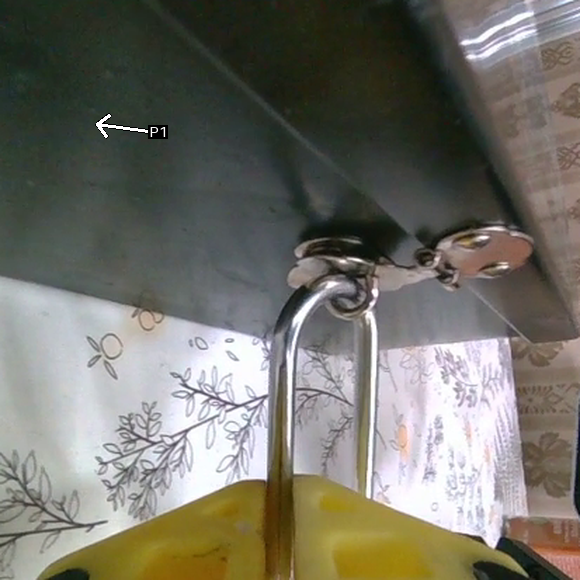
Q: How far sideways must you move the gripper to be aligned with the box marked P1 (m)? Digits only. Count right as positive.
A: -0.020
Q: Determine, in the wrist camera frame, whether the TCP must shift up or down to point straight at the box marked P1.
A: up
